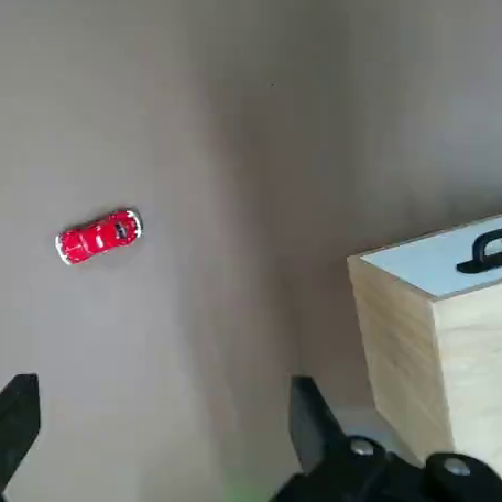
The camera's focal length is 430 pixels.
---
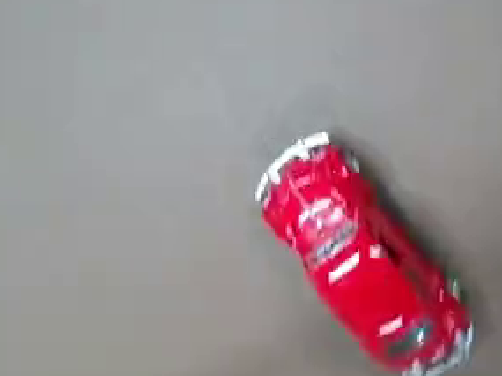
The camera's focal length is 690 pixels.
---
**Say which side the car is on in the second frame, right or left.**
right

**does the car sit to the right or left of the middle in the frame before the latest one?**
left

